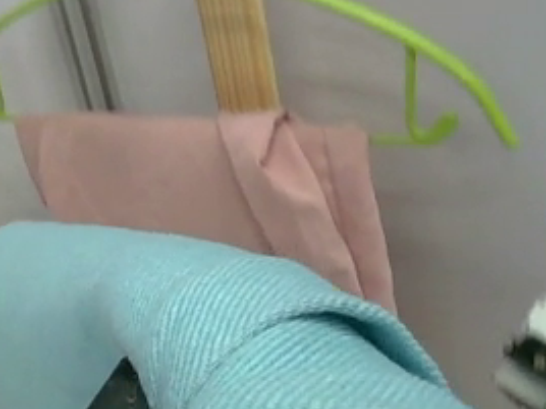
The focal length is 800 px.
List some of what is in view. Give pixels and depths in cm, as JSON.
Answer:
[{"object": "cloth", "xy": [312, 367], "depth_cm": 10.5}]

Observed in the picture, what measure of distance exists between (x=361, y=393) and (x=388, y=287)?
1.440ft

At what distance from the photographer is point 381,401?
10.1 centimetres

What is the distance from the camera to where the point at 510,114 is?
22.32 inches

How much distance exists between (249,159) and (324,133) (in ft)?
0.165

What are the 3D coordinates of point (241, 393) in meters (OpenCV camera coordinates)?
(-0.004, 0.024, 0.098)

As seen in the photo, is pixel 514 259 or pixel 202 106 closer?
pixel 514 259

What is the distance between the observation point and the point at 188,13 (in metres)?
0.694

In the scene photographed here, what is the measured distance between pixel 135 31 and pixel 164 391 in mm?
666

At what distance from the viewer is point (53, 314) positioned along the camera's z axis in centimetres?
15.0

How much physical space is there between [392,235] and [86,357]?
1.787 feet

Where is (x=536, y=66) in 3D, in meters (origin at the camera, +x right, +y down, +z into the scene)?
(0.167, -0.087, 0.540)

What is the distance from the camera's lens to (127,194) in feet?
1.864

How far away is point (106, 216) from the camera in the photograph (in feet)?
1.905

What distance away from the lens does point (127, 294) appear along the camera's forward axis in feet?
0.423

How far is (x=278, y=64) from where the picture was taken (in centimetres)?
65.7

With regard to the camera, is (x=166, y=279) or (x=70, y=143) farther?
(x=70, y=143)

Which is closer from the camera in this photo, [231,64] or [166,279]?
[166,279]
